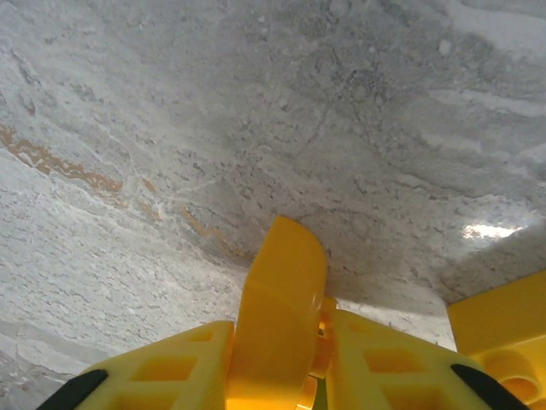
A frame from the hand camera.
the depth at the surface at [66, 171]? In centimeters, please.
11.3 centimeters
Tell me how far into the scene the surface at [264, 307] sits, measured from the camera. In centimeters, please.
8.5 centimeters
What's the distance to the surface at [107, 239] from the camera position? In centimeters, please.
12.1 centimeters
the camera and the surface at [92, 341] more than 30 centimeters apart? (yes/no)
no
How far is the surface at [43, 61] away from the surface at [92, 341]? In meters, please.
0.119 meters
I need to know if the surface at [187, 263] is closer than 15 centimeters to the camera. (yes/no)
yes
